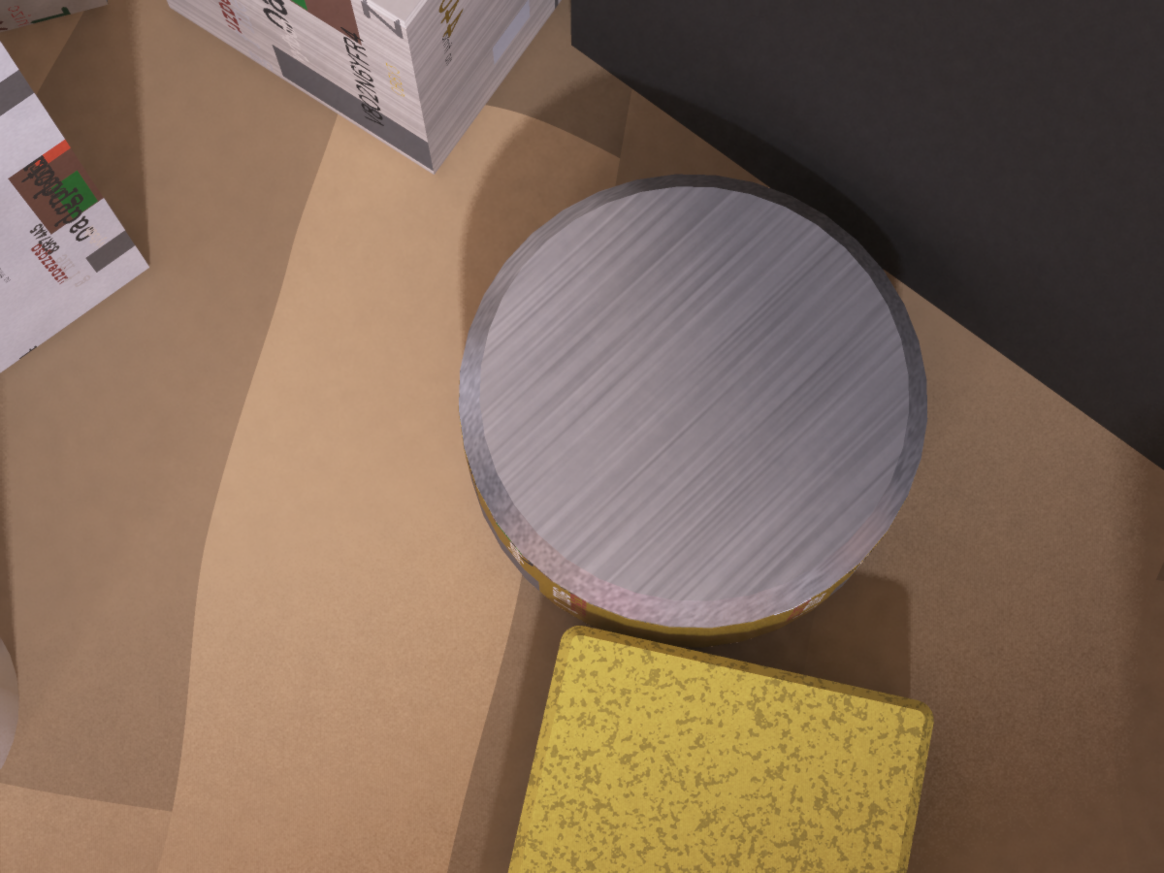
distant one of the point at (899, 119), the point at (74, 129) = point at (74, 129)
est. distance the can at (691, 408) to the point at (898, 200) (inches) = 2
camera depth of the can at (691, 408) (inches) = 14
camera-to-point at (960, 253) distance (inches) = 14
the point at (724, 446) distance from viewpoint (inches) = 14
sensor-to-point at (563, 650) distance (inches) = 14
